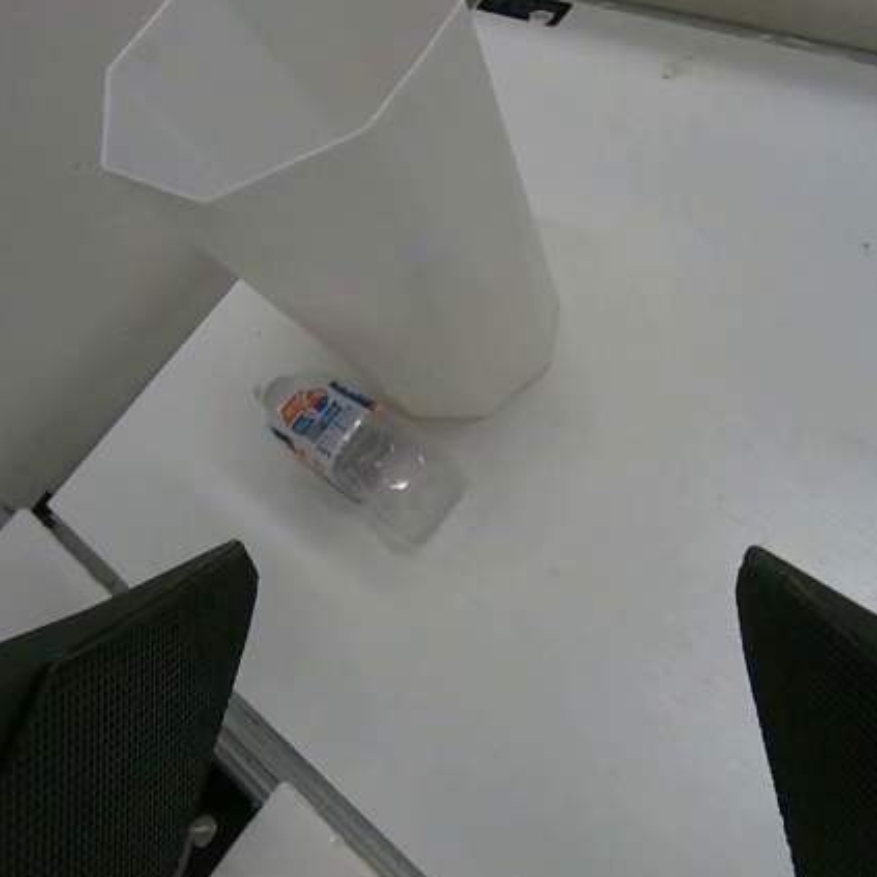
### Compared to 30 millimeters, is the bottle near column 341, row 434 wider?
Yes.

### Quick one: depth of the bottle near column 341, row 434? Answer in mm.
585 millimeters.

